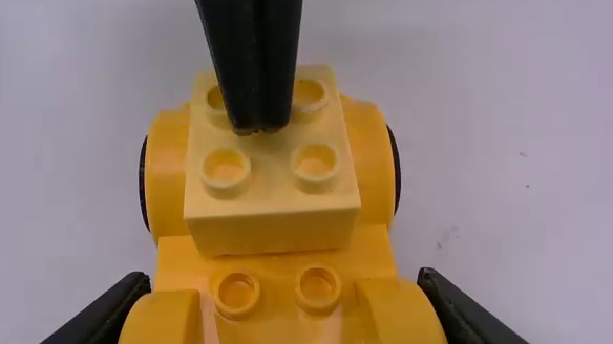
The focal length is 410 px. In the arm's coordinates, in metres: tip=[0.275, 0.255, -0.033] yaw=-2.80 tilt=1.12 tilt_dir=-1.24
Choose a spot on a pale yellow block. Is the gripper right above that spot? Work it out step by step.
Pale yellow block: pixel (272, 190)
Where the gripper would land: (281, 294)
Error right in the image ~ -0.001 m
Error up in the image ~ 0.008 m
Image right, in the arm's axes = (cos(yaw), sin(yaw)) = (cos(-2.80), sin(-2.80)) = (-0.942, -0.335)
Image up, in the arm's axes = (-sin(yaw), cos(yaw)) = (0.335, -0.942)
Move = error right * image right + error up * image up = -0.001 * (-0.942, -0.335) + 0.008 * (0.335, -0.942) = (0.004, -0.007) m
Goal = tip + move = (0.275, 0.255) + (0.004, -0.007) = (0.279, 0.248) m
Length of the move = sqrt(0.004**2 + (-0.007)**2) = 0.008 m
Lined up (within 0.02 m)? 0.008 < 0.02, so yes
